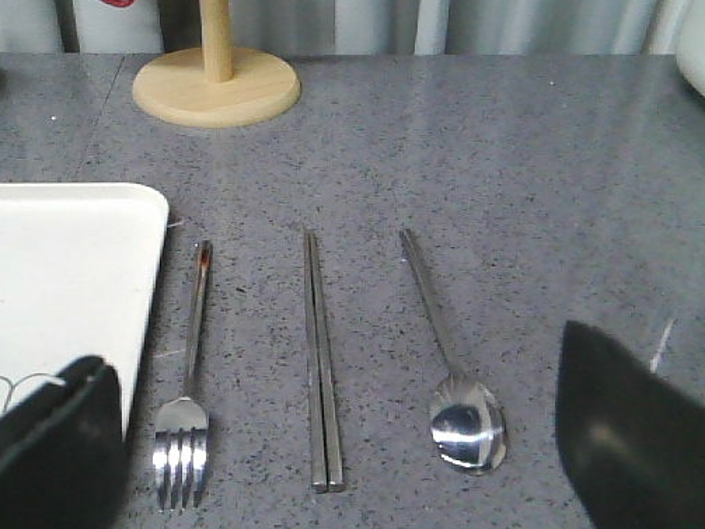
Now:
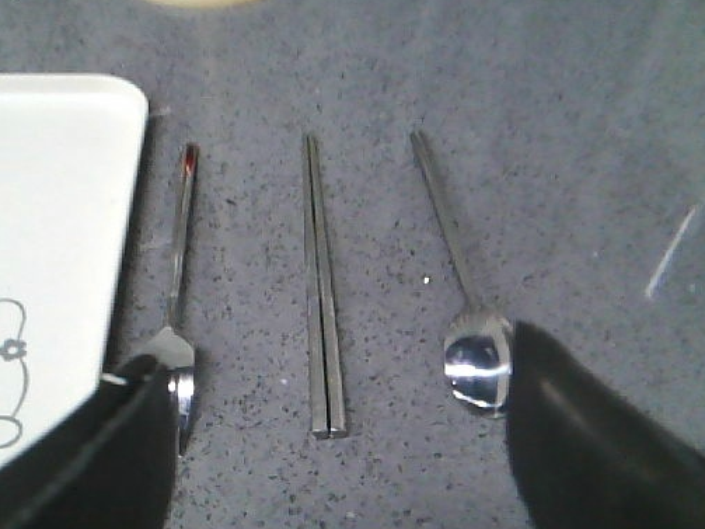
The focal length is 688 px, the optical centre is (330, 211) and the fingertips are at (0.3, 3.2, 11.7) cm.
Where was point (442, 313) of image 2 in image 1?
[428, 384]
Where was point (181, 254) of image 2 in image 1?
[196, 335]
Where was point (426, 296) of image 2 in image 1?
[414, 370]
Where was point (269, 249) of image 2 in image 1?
[274, 329]
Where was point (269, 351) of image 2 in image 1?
[274, 417]
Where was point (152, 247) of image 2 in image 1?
[170, 329]
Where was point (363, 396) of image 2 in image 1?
[359, 456]
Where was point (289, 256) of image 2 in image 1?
[292, 335]
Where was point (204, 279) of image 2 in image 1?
[217, 356]
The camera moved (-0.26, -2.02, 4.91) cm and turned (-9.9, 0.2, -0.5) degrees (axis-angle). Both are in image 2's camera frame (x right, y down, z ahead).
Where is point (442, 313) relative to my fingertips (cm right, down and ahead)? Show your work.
Match in image 1: (428, 384)
Lens distortion: small
Corrected for the turn = (428, 384) rotated by (9.9, -0.2, 0.5) degrees = (422, 262)
Parallax in y = 262 - 313 = -51 px
Pixels from centre = 262 - 211 = 51 px
Depth = (focal length × move down - pixels from centre × move ahead) / parallax = (688 × (-2.02) - 51 × 4.91) / (-51) = (-1389.76 - 250.41) / (-51) = -1640.17 / (-51) = 32.2 cm
Right of the camera = (x - centre x) × depth / focal length = (442 - 330) × 32.2 / 688 = 5.2 cm
Down from the camera = (y - centre y) × depth / focal length = (313 - 211) × 32.2 / 688 = 4.8 cm
From the fingertips = (right, down, depth) - fingertips = (5.2, 4.8, 32.2) - (0.3, 3.2, 11.7) = (4.9, 1.6, 20.5) cm
If I closed now, would that point be between the fingertips? no
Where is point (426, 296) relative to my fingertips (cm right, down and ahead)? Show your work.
Match in image 1: (414, 370)
Lens distortion: small
Corrected for the turn = (414, 370) rotated by (9.9, -0.2, 0.5) degrees = (409, 249)
Parallax in y = 249 - 296 = -47 px
Pixels from centre = 249 - 211 = 38 px
Depth = (focal length × move down - pixels from centre × move ahead) / parallax = (688 × (-2.02) - 38 × 4.91) / (-47) = (-1389.76 - 186.58) / (-47) = -1576.34 / (-47) = 33.5 cm
Right of the camera = (x - centre x) × depth / focal length = (426 - 330) × 33.5 / 688 = 4.7 cm
Down from the camera = (y - centre y) × depth / focal length = (296 - 211) × 33.5 / 688 = 4.1 cm
From the fingertips = (right, down, depth) - fingertips = (4.7, 4.1, 33.5) - (0.3, 3.2, 11.7) = (4.4, 0.9, 21.8) cm
If I closed now, would that point be between the fingertips? no
